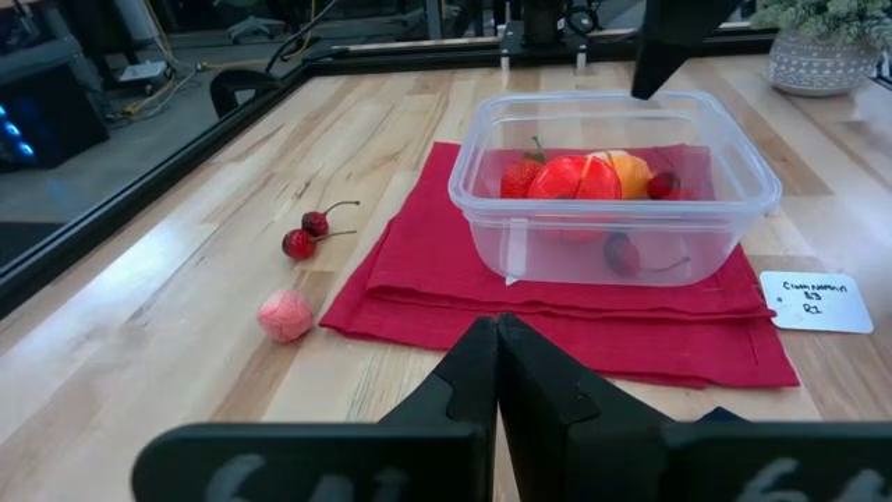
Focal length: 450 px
Question: Set the gripper width for the small white label card: how wide is it? I need it in cm. Tell me briefly.
Answer: I'd say 5.5 centimeters.

Question: The flat red mat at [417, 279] — depth? I need it in cm. Tell me briefly.
Answer: I'd estimate 29.7 centimeters.

Question: How much is the distance from the flat red mat to the small white label card at [817, 301]? I need it in cm. Tell me briefly.
Answer: 23.7 centimeters or so.

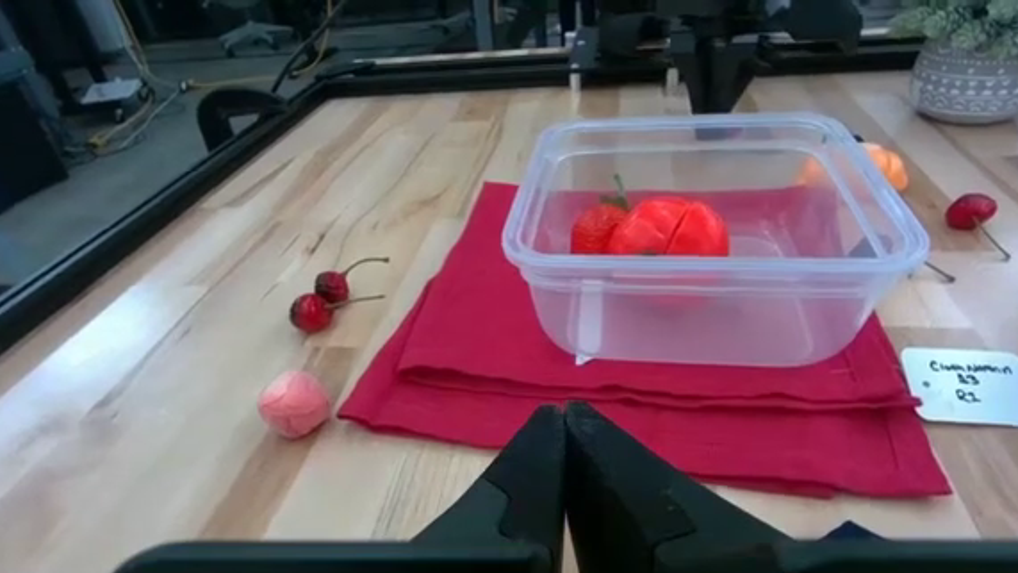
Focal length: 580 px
Question: Set the gripper width for the tupperware: how wide is it? I need it in cm. Tell me briefly.
Answer: I'd say 17.5 centimeters.

Question: The red mat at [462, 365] — depth? I need it in cm. Tell me briefly.
Answer: I'd estimate 29.2 centimeters.

Question: How much is the distance from the tupperware at [712, 313] to the red mat? I need it in cm. Tell me briefly.
Answer: 12.2 centimeters or so.

